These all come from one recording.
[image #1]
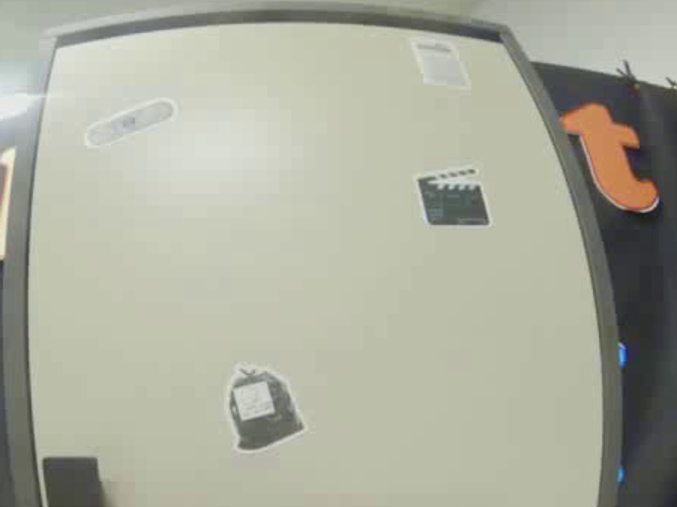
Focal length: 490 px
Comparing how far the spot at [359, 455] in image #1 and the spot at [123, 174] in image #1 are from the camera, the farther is the spot at [123, 174] in image #1.
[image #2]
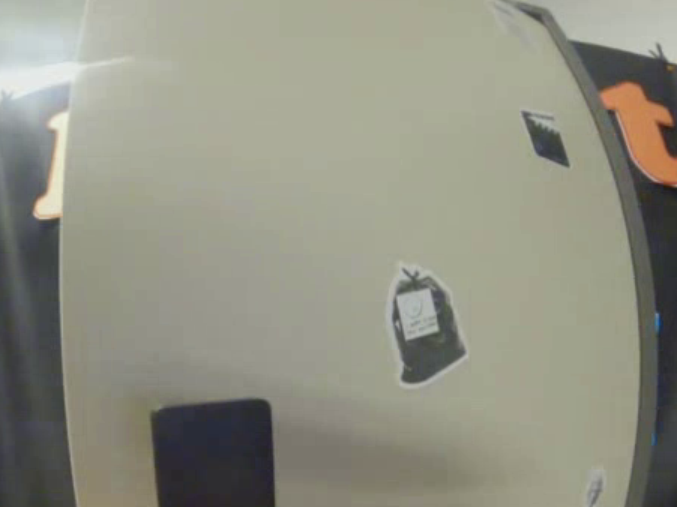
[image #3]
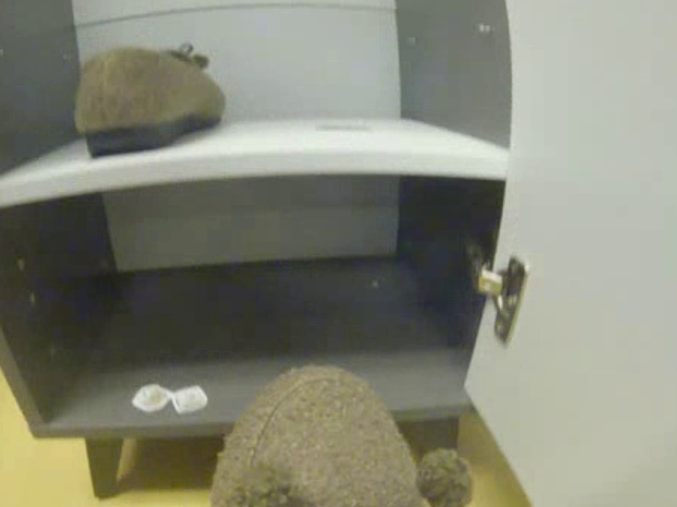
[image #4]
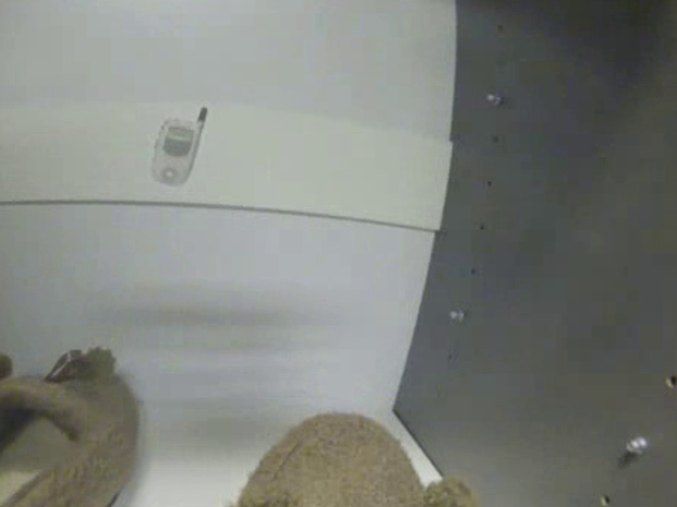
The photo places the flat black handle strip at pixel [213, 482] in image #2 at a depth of 4.4 inches.
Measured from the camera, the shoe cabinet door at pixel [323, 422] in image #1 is 9.8 inches away.
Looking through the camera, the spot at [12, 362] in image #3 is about 10.3 inches away.
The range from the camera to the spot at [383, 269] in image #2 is 8.3 inches.
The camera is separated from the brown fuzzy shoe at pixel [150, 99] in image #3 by 10.7 inches.
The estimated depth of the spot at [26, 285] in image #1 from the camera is 10.0 inches.
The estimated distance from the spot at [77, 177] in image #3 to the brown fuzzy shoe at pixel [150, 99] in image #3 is 2.8 inches.
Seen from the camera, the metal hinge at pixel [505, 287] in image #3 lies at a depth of 11.8 inches.
